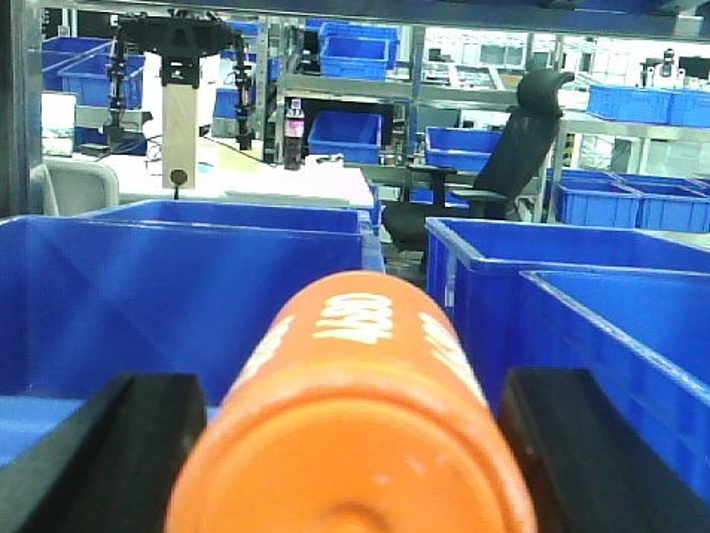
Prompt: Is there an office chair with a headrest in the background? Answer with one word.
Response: Yes

Prompt: Pixel [6, 527] and pixel [569, 387]: which one is nearer to the camera?
Response: Pixel [6, 527]

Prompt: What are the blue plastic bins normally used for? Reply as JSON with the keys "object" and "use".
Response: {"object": "blue plastic bins", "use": "storing and carrying items"}

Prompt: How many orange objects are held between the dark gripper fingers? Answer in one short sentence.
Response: There is one orange object between the gripper fingers.

Prompt: what depth is the orange cylinder seen at [357, 392] at
(Unit: meters) No need to be exact.
Response: 0.09 m

